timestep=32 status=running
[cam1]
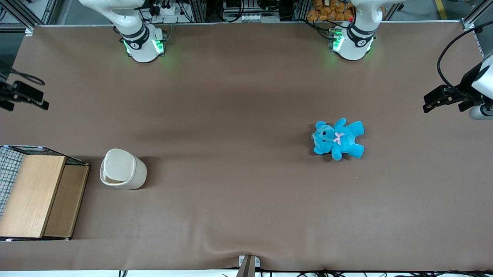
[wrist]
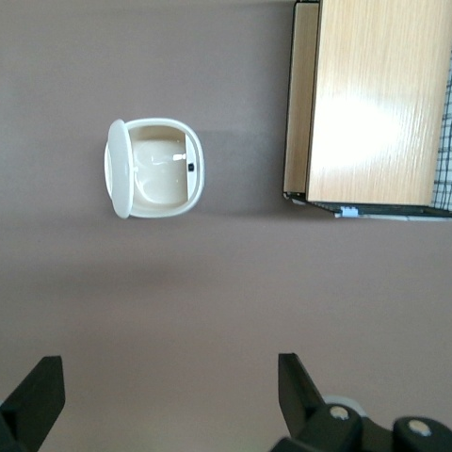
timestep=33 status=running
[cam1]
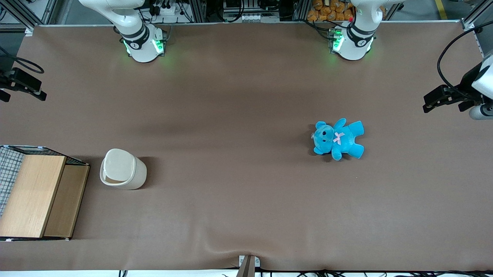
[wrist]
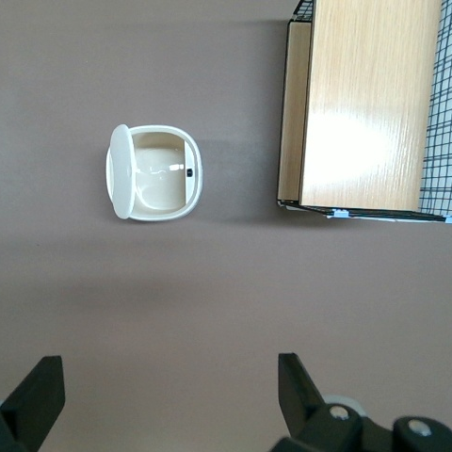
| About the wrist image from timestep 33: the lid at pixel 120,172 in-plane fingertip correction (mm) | left by 94, then up by 82 |
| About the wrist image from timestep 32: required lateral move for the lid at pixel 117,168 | left |
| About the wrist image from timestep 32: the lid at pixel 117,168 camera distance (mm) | 468 |
